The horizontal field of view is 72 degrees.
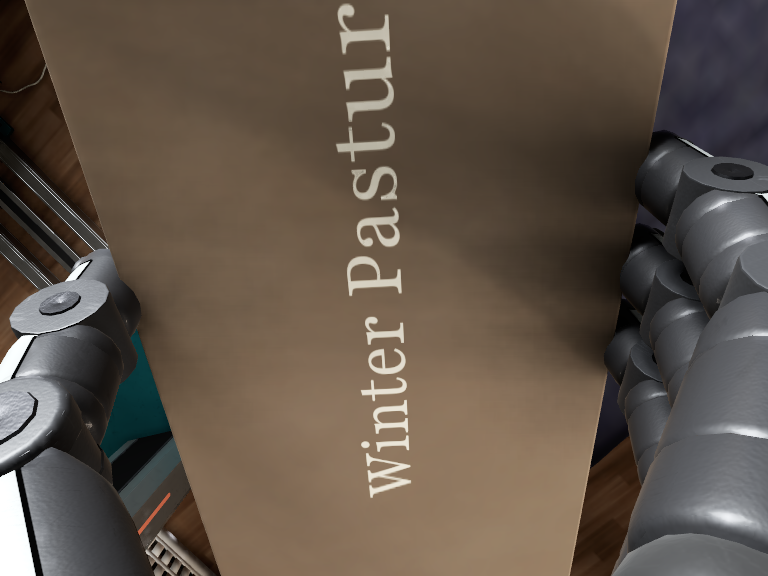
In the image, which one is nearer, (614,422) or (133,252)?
(133,252)

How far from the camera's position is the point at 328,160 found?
111 mm

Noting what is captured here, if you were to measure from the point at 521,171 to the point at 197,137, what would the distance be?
6.8 cm

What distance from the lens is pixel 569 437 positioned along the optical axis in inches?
5.92

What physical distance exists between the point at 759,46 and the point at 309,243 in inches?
33.61

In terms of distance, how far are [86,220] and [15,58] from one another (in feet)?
1.49

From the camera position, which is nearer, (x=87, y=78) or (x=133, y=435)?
(x=87, y=78)

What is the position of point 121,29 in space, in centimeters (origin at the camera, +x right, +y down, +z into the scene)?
(-4.9, -4.8, 9.9)

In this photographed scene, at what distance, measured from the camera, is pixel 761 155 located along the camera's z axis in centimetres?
75.0

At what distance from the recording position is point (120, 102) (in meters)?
0.10

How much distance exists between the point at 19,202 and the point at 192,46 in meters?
1.66

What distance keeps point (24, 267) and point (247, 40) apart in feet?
5.49

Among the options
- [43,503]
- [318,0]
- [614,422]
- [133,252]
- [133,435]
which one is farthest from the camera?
[133,435]

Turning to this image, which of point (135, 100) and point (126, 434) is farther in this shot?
point (126, 434)

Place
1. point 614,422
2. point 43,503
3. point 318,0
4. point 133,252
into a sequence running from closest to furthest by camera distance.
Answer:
point 43,503, point 318,0, point 133,252, point 614,422

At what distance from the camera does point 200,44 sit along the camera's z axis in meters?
0.10

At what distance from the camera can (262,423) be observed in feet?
0.48

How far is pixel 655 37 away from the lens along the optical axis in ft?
0.33

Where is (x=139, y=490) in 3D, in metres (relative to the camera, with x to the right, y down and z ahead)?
(-0.478, 0.396, 1.034)

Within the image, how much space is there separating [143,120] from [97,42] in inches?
0.60

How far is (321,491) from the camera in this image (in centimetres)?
16.1

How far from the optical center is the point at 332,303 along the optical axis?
0.13 m

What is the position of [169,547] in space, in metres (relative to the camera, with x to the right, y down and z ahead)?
(-0.646, 0.782, 1.595)
